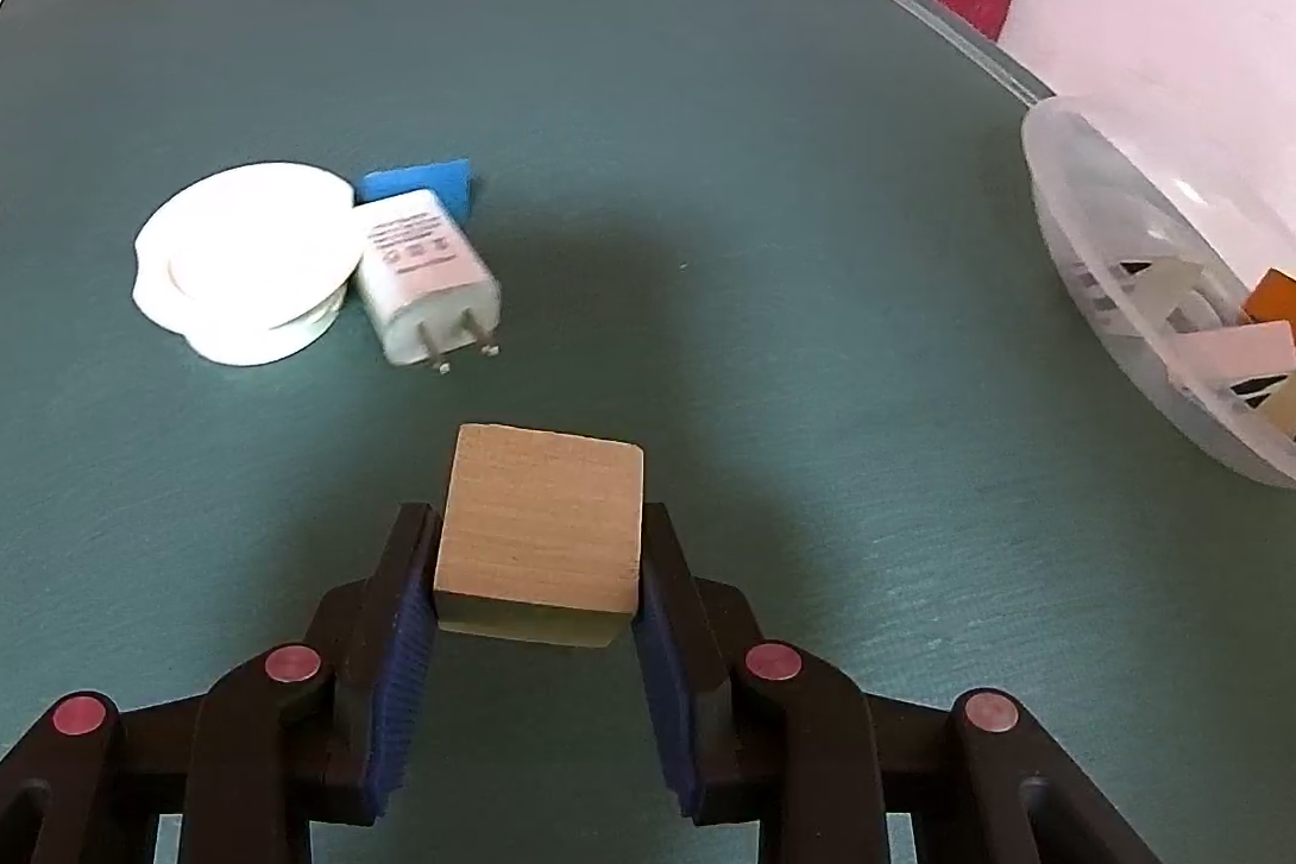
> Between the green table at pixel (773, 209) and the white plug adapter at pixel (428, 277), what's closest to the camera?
The nearer one is the white plug adapter.
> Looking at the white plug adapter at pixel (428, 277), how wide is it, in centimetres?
Maybe 3.1 cm.
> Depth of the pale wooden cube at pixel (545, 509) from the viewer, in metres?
Its depth is about 0.107 m.
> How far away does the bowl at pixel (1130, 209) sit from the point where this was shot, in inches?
Roughly 10.7 in.
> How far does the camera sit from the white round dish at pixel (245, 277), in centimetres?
It's roughly 17.6 cm from the lens.
